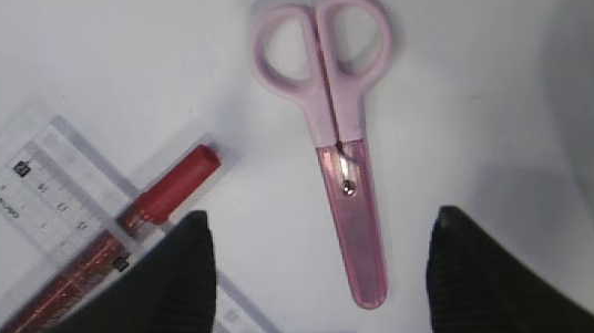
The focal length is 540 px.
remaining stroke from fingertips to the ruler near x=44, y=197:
7 cm
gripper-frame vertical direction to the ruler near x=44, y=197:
down
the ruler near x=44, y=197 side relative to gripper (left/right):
left
